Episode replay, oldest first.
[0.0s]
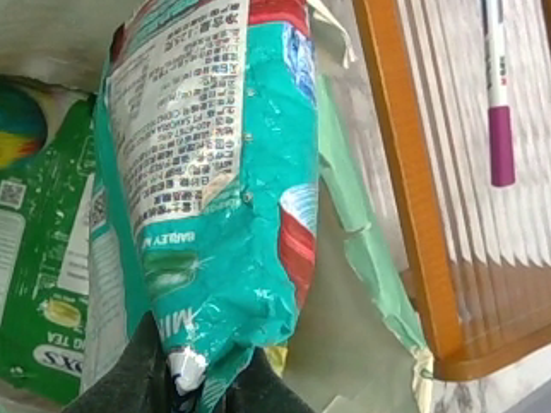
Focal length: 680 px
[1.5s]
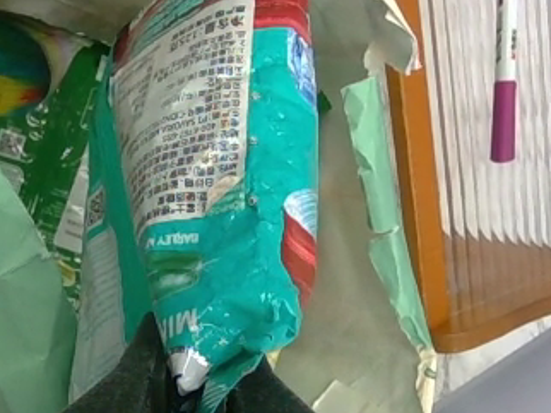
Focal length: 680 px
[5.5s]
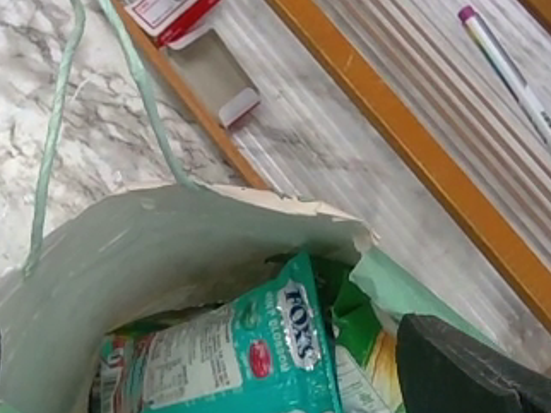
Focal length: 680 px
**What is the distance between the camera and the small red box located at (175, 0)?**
53.4 cm

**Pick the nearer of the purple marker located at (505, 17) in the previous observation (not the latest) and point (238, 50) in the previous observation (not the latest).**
point (238, 50) in the previous observation (not the latest)

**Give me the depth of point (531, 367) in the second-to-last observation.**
67.7 cm

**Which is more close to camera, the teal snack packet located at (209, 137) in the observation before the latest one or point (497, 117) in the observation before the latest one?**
the teal snack packet located at (209, 137) in the observation before the latest one

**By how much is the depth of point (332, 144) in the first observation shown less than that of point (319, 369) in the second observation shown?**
3.7 cm

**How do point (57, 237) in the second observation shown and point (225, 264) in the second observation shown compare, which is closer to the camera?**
point (225, 264) in the second observation shown

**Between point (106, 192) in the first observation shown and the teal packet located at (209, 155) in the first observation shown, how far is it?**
5.5 cm

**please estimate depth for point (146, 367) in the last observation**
35.4 cm

